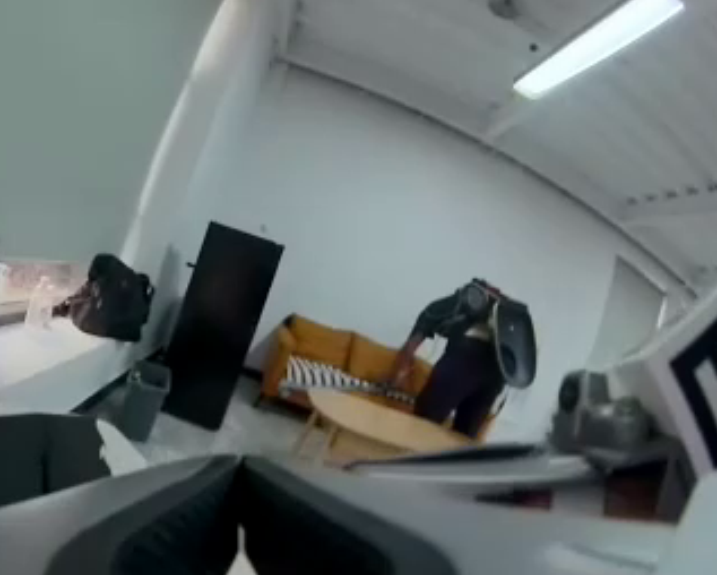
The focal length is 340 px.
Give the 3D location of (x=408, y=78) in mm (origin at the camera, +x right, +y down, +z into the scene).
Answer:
(544, -1858, 2923)

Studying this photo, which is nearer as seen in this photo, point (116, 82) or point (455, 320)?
point (116, 82)

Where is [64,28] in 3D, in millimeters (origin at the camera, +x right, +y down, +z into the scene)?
(-710, -723, 540)

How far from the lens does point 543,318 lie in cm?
350.0

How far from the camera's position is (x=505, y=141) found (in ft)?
10.64

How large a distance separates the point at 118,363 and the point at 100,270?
51.2 cm

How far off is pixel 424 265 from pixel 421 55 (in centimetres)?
173.6

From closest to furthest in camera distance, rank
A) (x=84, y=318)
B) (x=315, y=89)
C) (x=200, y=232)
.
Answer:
(x=84, y=318) < (x=200, y=232) < (x=315, y=89)

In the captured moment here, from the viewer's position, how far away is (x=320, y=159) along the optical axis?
2789mm

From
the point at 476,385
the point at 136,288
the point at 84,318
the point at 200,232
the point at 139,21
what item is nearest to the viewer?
the point at 139,21

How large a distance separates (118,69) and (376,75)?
8.116ft

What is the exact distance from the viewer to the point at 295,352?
2542 millimetres

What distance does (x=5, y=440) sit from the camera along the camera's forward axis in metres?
0.34

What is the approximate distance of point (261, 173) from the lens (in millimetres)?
2642

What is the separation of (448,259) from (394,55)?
1.79 meters

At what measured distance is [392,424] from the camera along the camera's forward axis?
156.9 centimetres

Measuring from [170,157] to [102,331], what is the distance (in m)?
1.00

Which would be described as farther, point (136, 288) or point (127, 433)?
point (136, 288)

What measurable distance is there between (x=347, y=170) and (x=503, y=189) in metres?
1.55

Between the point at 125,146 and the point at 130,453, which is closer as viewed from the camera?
the point at 130,453

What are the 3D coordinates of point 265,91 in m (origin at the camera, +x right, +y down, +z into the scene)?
(-0.702, -1.707, 2.639)

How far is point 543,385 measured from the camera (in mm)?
3538

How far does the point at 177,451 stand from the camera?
1.28m
